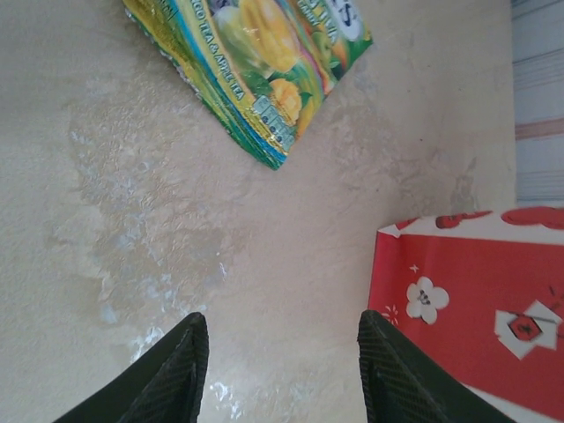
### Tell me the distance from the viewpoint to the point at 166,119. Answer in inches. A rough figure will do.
approx. 8 in

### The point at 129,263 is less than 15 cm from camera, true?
nope

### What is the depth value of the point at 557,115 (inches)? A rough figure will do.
approx. 22 in

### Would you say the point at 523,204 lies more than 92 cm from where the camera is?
nope

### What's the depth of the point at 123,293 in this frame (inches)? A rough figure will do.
approx. 7 in

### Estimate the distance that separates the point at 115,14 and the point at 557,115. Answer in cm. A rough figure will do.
approx. 66 cm

